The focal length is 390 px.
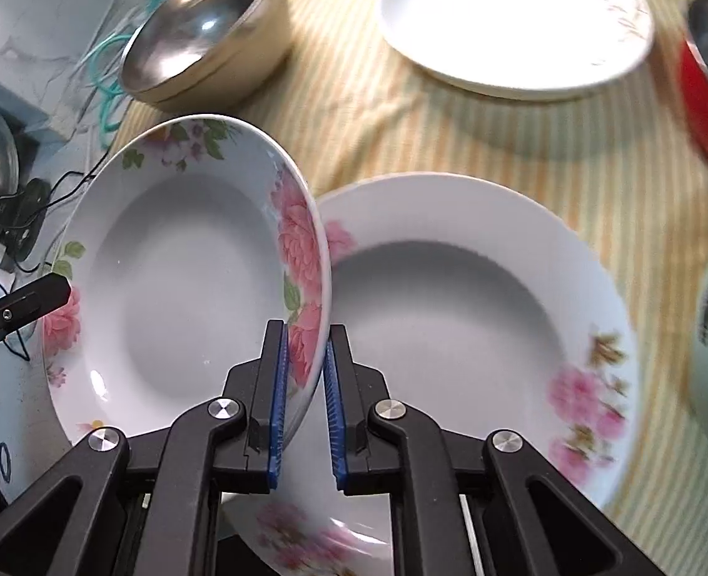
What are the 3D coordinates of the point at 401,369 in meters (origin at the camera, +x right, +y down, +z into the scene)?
(0.022, 0.038, 0.176)

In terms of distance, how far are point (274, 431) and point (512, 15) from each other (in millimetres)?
270

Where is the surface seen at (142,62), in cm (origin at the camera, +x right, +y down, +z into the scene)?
(-16.9, -18.0, 23.8)

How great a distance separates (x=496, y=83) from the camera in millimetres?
156

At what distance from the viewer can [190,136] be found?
6.05 inches

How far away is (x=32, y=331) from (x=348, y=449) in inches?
19.07

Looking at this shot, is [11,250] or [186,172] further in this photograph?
[11,250]

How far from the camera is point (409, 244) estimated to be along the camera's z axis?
17.0 cm

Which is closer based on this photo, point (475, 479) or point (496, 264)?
point (475, 479)

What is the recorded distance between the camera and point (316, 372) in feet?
0.37

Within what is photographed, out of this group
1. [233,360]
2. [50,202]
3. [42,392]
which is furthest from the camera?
[50,202]

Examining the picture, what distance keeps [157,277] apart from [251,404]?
123 millimetres

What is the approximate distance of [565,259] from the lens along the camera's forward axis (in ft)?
0.47

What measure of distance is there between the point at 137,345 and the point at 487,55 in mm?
261

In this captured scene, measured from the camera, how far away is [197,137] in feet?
0.50

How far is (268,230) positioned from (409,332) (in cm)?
8.1

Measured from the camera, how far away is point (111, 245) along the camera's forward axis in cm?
18.1

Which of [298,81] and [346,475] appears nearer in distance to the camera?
[346,475]

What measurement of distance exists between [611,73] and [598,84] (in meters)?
0.01

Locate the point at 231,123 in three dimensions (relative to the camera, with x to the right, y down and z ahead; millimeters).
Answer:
(-49, -66, 140)

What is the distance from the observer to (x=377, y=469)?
7.2 cm

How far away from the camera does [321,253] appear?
4.60 inches

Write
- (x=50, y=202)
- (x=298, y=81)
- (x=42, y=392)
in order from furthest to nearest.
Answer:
(x=50, y=202), (x=42, y=392), (x=298, y=81)
